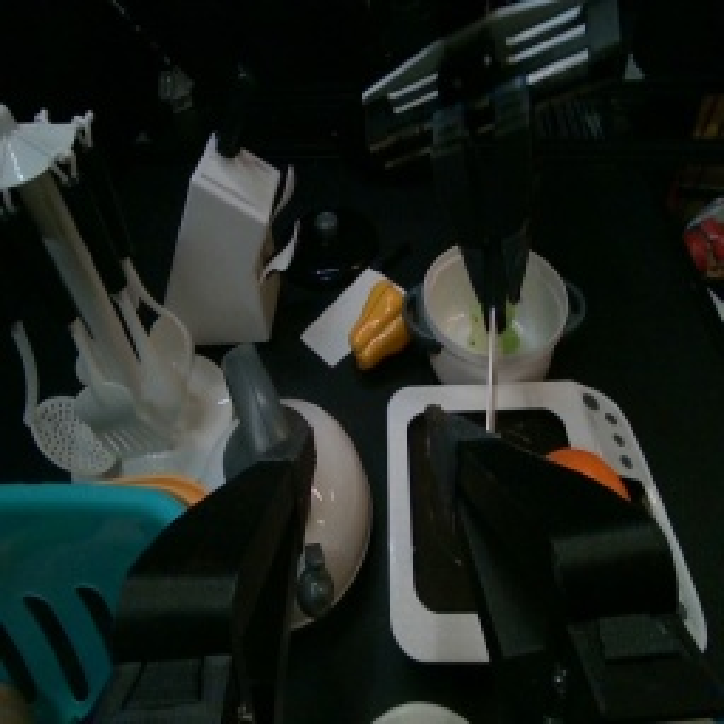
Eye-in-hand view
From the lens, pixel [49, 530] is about 21.0 cm away.
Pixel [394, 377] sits 43.8 cm from the camera.
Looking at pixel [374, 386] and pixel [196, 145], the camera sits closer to pixel [374, 386].
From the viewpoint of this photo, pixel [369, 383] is 43.6 cm away.
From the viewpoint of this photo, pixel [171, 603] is 6.9 cm away.
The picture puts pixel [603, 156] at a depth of 65.8 cm.
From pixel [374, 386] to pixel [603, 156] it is 48.6 cm.
